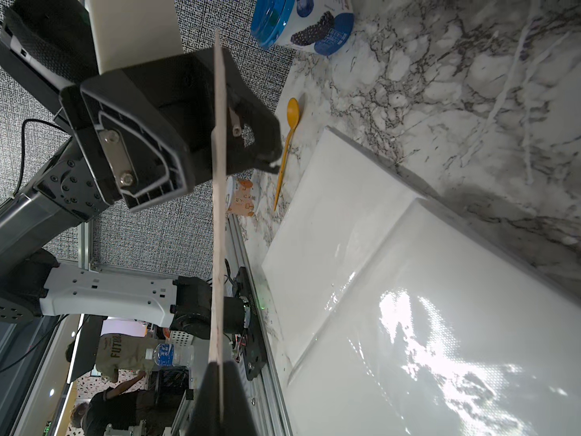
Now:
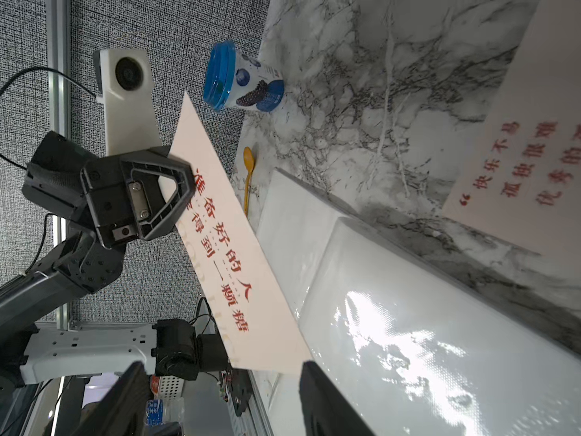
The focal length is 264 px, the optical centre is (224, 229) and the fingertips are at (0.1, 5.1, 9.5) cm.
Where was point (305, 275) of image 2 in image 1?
[352, 259]
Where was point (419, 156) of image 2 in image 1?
[564, 128]
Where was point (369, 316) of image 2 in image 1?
[440, 326]
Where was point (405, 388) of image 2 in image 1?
[478, 420]
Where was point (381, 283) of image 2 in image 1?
[463, 291]
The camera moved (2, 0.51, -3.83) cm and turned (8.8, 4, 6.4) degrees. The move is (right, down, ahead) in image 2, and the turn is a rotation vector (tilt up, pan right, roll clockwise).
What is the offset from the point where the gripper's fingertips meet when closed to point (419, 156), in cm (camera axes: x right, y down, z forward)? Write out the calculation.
Same point in image 1: (564, 128)
Lens distortion: small
With the camera's turn undone = (564, 128) rotated by (-8.8, -4, -6.4) degrees = (495, 147)
Disparity in x = 495 − 419 = 76 px
Pixels from centre = 495 − 224 = 271 px
Depth = (focal length × move right − pixels from centre × move ahead) / disparity = (264 × 2 − 271 × (-3.83)) / 76 = (528 − (-1037.93)) / 76 = 1565.93 / 76 = 20.6 cm
Right of the camera ≈ 15.2 cm
Down from the camera ≈ -5.3 cm
Offset = (right, down, depth) − fingertips = (15.2, -5.3, 20.6) − (0.1, 5.1, 9.5) = (15.1, -10.4, 11.1) cm
Would closing now pinch that exact spot? no
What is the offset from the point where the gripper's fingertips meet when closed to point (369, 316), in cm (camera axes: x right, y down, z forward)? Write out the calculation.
Same point in image 1: (440, 326)
Lens distortion: small
With the camera's turn undone = (440, 326) rotated by (-8.8, -4, -6.4) degrees = (434, 343)
Disparity in x = 434 − 369 = 65 px
Pixels from centre = 434 − 224 = 210 px
Depth = (focal length × move right − pixels from centre × move ahead) / disparity = (264 × 2 − 210 × (-3.83)) / 65 = (528 − (-804.3)) / 65 = 1332.3 / 65 = 20.5 cm
Right of the camera ≈ 11.3 cm
Down from the camera ≈ 6.3 cm
Offset = (right, down, depth) − fingertips = (11.3, 6.3, 20.5) − (0.1, 5.1, 9.5) = (11.2, 1.2, 11.0) cm
Would closing now pinch that exact spot? no
